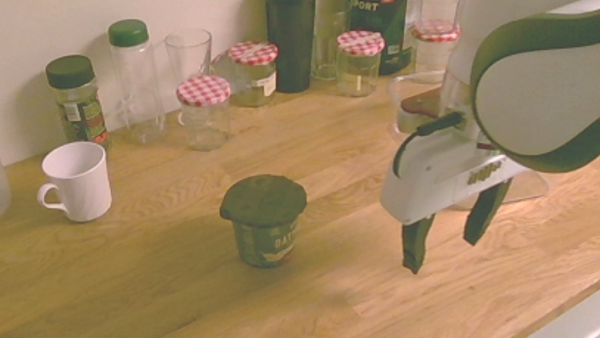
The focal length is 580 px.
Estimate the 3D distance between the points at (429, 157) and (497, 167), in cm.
10.8
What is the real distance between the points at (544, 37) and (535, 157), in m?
0.07
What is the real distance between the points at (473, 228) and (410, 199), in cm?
17.7
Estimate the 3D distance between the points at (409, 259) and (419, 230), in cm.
5.6
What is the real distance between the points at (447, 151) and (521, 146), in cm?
12.9
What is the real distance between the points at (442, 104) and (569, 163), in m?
0.17
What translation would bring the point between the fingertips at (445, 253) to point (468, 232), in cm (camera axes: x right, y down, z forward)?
3.1, -2.1, 1.7
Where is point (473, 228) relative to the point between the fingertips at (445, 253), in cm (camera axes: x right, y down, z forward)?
3.3, -2.7, 0.7
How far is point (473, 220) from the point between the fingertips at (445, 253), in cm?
4.8
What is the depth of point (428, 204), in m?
0.52
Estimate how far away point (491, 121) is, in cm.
37.3
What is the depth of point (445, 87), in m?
0.51
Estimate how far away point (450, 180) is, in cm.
52.0
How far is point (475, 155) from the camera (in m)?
0.52
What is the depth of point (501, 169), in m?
0.56
